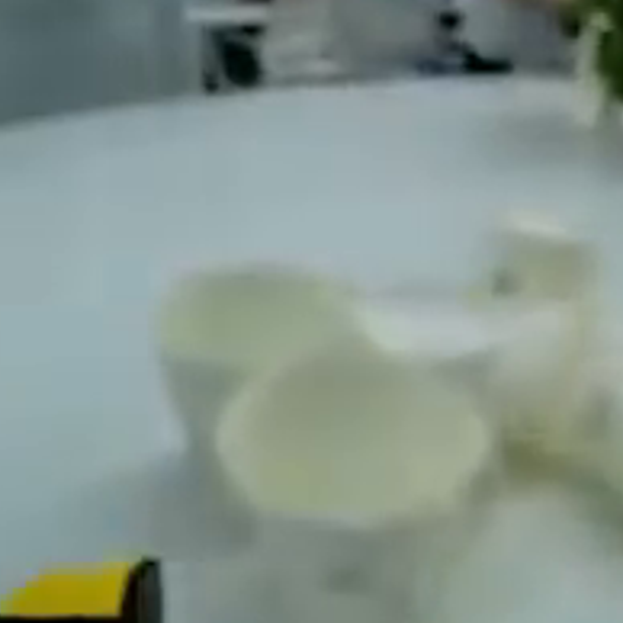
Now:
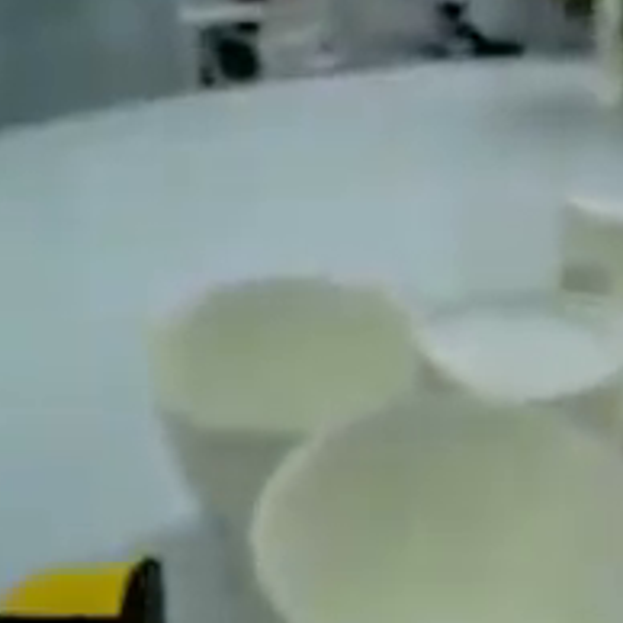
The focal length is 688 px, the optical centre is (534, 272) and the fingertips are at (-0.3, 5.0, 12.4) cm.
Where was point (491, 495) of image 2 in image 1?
[383, 420]
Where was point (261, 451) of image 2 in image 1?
[234, 382]
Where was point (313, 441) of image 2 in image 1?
[267, 374]
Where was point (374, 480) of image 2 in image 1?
[311, 403]
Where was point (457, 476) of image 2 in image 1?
[363, 406]
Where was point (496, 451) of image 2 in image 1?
[392, 391]
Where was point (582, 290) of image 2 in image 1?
[501, 290]
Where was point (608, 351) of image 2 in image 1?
[492, 333]
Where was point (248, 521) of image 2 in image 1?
[217, 432]
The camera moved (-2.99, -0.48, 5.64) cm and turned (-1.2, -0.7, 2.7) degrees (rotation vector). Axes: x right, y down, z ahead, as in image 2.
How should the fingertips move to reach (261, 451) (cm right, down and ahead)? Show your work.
In image 1: (234, 382)
Lens distortion: noticeable, but triangulation still works here
Corrected for the turn = (234, 382) rotated by (1.2, 0.7, -2.7) degrees = (250, 380)
Parallax in y = 380 - 451 = -71 px
Pixels from centre = 380 - 272 = 108 px
Depth = (focal length · move down - pixels from centre · move ahead) / parallax = (688 · (-0.48) - 108 · 5.64) / (-71) = (-330.24 - 609.12) / (-71) = -939.36 / (-71) = 13.2 cm
Right of the camera ≈ -5.7 cm
Down from the camera ≈ 3.7 cm
Offset = (right, down, depth) - fingertips = (-5.7, 3.7, 13.2) - (-0.3, 5.0, 12.4) = (-5.4, -1.3, 0.8) cm
Would the fingertips close on that exact spot? no
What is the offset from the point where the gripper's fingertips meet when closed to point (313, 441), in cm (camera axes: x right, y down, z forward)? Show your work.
In image 1: (267, 374)
Lens distortion: noticeable, but triangulation still works here
Corrected for the turn = (267, 374) rotated by (1.2, 0.7, -2.7) degrees = (282, 371)
Parallax in y = 371 - 441 = -70 px
Pixels from centre = 371 - 272 = 99 px
Depth = (focal length · move down - pixels from centre · move ahead) / parallax = (688 · (-0.48) - 99 · 5.64) / (-70) = (-330.24 - 558.36) / (-70) = -888.6 / (-70) = 12.7 cm
Right of the camera ≈ -4.4 cm
Down from the camera ≈ 3.3 cm
Offset = (right, down, depth) - fingertips = (-4.4, 3.3, 12.7) - (-0.3, 5.0, 12.4) = (-4.1, -1.7, 0.3) cm
Would the fingertips close on that exact spot? maybe
